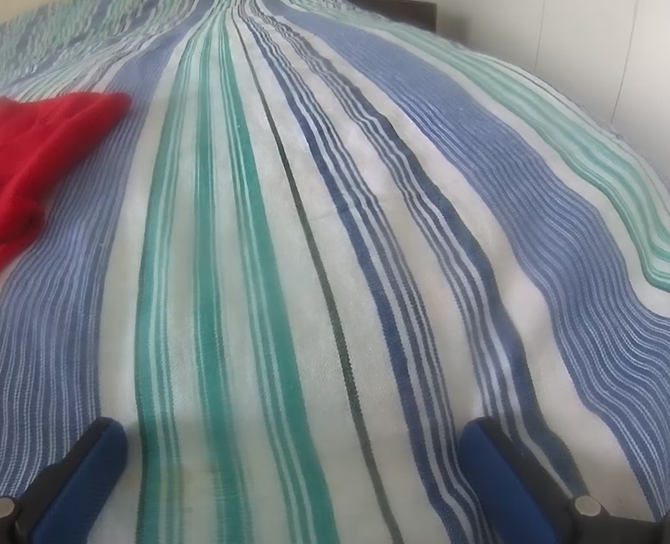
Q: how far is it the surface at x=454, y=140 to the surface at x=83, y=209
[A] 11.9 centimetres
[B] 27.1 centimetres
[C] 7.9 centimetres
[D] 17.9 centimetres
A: D
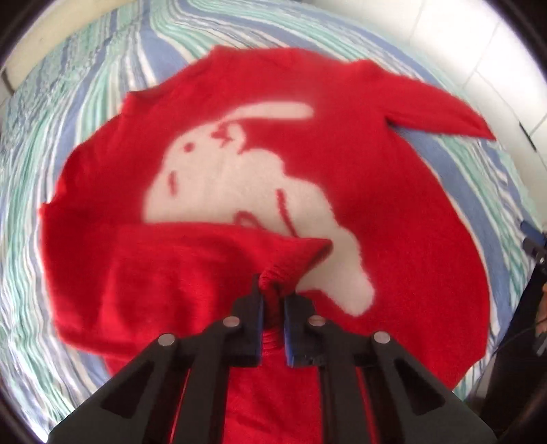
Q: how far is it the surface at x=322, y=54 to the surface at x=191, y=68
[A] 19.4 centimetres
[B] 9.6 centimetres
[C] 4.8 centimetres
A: A
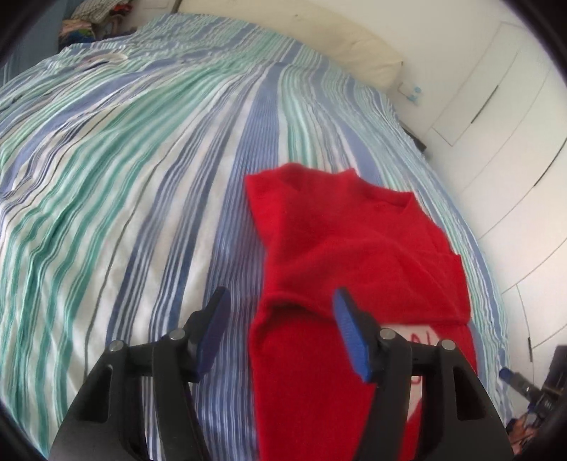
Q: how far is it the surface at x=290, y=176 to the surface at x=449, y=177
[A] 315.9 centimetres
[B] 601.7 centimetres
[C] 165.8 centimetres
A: C
